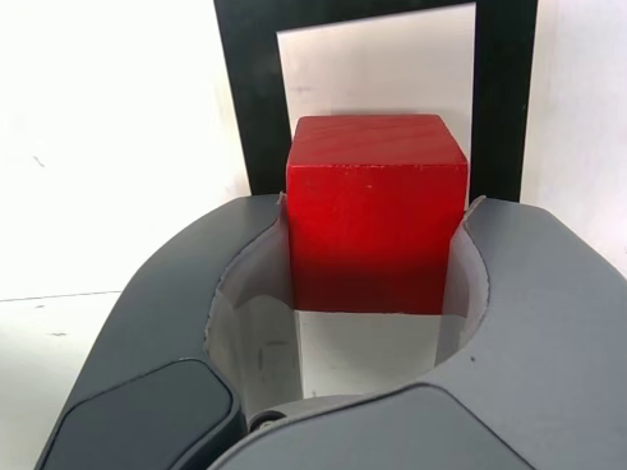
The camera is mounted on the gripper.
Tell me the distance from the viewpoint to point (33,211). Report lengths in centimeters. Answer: 19.0 cm
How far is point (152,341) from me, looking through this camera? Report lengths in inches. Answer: 3.1 in
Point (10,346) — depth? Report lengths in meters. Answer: 0.225 m
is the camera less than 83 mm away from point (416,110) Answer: nope
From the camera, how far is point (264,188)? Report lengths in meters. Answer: 0.185 m
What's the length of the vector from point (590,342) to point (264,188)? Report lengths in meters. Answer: 0.132 m
